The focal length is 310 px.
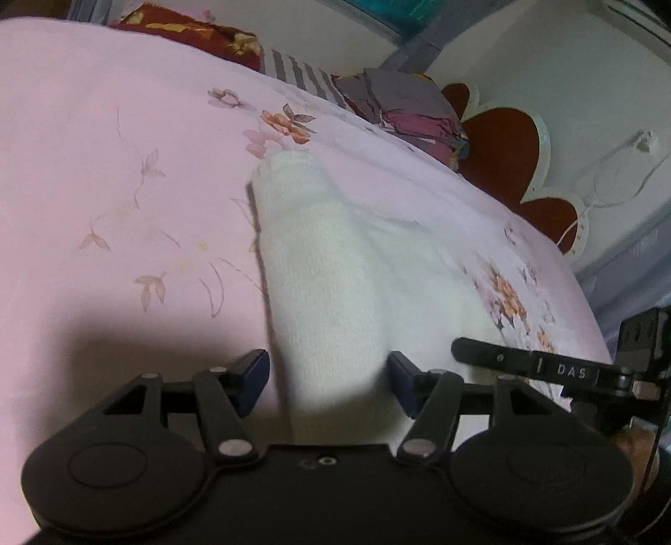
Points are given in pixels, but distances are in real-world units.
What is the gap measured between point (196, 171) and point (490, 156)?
5.349 ft

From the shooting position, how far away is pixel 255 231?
7.50 inches

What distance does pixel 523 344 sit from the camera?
13.76 inches

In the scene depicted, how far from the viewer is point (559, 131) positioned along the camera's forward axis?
3.618 ft

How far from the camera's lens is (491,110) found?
1.370 meters

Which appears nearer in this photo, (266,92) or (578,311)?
(266,92)

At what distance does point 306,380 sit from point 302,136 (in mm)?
247

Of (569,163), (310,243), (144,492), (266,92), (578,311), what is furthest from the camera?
(569,163)

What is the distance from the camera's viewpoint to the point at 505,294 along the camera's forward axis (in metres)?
0.393

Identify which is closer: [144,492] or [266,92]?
[144,492]

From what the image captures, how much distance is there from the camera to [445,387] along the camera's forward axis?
0.091 metres

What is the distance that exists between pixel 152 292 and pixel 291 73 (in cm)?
144.9

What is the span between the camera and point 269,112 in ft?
0.926

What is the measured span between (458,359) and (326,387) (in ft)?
0.358

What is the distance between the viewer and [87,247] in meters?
0.119

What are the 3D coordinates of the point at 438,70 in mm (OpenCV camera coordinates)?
(693, -1379, 1568)

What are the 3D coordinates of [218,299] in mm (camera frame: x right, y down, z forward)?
(-57, 7, 152)

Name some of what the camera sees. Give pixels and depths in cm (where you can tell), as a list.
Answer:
- pink flowered bedsheet [105, 167]: 14.4 cm
- red flower-shaped headboard [503, 151]: 132.0 cm
- striped pillow [302, 75]: 125.2 cm
- dark red patterned cushion [188, 33]
- small white knitted garment [327, 268]: 15.4 cm
